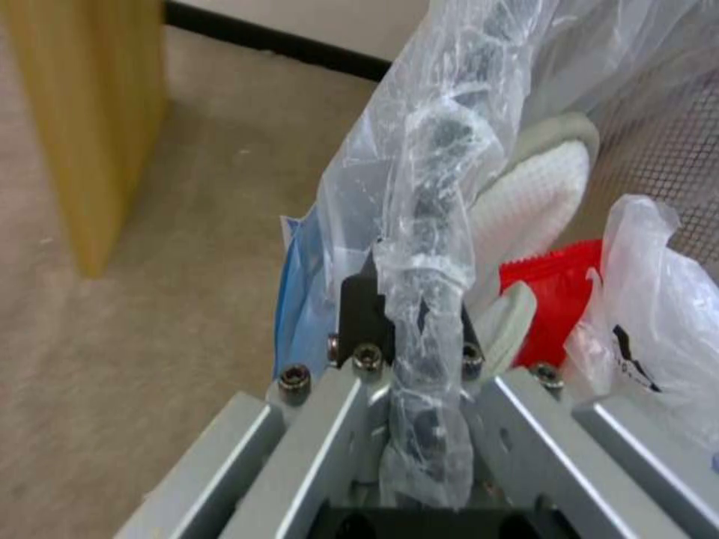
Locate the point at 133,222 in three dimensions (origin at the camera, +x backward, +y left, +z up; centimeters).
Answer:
(-64.4, 39.8, 6.6)

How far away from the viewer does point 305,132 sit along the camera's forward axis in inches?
33.63

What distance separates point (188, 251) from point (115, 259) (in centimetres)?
11.4

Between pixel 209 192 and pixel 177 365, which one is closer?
pixel 177 365

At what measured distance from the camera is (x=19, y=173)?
567 mm

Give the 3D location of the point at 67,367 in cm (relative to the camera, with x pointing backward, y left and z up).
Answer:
(-45.3, 36.4, -9.0)

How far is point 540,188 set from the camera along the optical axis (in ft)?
0.547

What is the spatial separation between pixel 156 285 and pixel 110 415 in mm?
168

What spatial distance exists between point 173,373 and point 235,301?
0.119m

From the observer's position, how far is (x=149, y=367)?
1.616 feet

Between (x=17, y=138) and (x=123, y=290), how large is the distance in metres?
0.279

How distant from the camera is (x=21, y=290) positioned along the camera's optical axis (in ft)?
1.548

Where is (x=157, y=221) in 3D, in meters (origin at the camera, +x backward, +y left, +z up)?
(-0.639, 0.352, 0.068)

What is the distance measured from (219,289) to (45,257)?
0.770ft

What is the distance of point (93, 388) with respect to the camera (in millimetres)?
457

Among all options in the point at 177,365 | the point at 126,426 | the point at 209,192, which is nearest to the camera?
the point at 126,426

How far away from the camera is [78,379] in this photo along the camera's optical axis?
45.6 centimetres

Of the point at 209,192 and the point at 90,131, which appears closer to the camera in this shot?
the point at 90,131

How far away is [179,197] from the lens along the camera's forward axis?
2.206ft

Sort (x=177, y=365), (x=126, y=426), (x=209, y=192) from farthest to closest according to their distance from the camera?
(x=209, y=192)
(x=177, y=365)
(x=126, y=426)

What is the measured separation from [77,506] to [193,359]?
0.170 meters

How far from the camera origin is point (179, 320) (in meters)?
0.538
